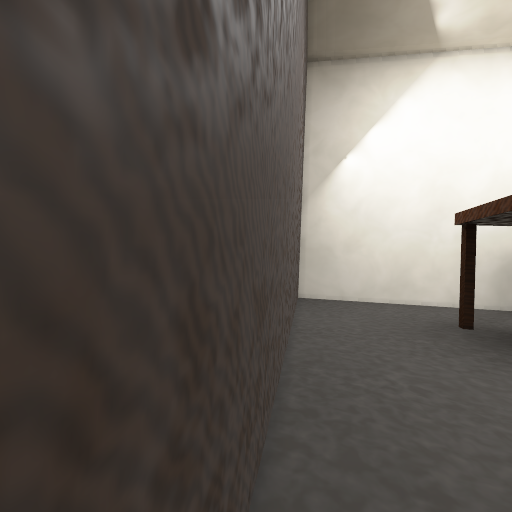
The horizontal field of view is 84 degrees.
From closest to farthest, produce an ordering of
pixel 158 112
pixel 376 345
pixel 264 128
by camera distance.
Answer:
pixel 158 112 < pixel 264 128 < pixel 376 345

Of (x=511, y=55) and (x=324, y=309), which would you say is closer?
(x=324, y=309)

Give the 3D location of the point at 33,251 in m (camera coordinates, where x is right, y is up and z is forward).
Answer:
(-0.059, 0.001, 0.076)

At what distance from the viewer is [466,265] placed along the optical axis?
1.838 m

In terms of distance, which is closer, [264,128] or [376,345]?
[264,128]

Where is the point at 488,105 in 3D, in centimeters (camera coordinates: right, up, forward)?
(229.2, 148.3, 281.6)

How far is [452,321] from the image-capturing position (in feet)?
6.840

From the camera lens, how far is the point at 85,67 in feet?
0.297

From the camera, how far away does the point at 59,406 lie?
0.282 ft

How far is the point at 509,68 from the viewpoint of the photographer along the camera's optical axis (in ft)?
9.157

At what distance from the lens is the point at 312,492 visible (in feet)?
1.573

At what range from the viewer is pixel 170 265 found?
153 millimetres

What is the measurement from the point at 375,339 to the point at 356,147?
7.381 feet

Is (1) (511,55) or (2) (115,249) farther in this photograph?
(1) (511,55)

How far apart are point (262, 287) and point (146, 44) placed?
394mm

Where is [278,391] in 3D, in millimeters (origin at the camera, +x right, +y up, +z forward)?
(67, -401, 846)

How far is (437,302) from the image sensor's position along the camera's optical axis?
2.855m

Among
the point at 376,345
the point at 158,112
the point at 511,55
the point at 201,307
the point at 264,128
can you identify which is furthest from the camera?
the point at 511,55

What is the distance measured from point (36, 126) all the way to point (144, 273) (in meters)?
0.068

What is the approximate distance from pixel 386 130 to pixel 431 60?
2.672 ft

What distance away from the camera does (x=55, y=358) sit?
8.4cm

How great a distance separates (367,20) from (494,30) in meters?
1.185

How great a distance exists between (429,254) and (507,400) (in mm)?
2304
